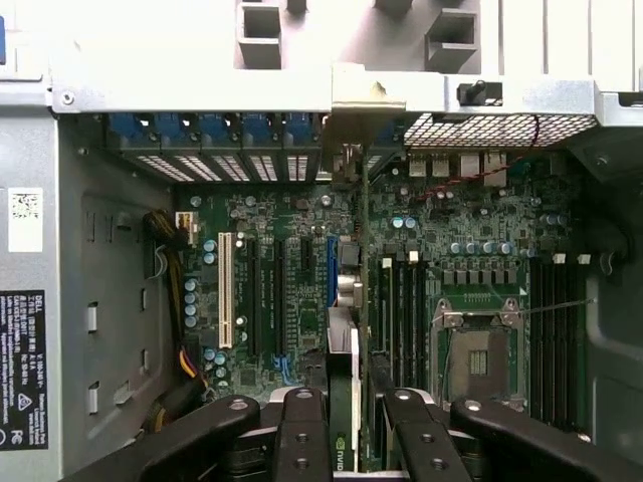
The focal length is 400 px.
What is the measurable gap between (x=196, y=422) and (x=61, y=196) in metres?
0.12

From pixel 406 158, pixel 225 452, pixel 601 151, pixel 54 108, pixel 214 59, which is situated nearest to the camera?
pixel 225 452

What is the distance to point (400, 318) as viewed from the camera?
30.6 cm

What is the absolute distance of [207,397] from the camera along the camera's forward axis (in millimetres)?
298

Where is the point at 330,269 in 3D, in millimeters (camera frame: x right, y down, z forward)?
(7, 18, 296)

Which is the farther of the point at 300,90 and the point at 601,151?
the point at 601,151

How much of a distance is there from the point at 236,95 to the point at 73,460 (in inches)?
6.54

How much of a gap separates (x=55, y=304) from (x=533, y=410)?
0.33 metres

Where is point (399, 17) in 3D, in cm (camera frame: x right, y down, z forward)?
(6.6, -19.0, 32.6)

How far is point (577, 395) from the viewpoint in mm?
315

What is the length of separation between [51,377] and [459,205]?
0.28 m

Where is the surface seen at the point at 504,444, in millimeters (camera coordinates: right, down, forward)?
(42, 45, 89)

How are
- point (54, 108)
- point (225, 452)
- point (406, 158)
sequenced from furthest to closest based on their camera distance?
point (406, 158)
point (54, 108)
point (225, 452)

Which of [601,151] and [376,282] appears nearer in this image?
[601,151]

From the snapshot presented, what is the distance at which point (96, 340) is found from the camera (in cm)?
18.6

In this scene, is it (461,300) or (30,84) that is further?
(461,300)

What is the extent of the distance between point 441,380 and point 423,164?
6.59 inches

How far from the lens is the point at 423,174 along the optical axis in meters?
0.29

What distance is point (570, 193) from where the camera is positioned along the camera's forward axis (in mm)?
317

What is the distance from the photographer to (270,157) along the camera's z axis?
0.21 m

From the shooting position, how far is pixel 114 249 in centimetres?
20.4

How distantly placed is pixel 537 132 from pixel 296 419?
197 millimetres

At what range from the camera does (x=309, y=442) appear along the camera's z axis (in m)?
0.08
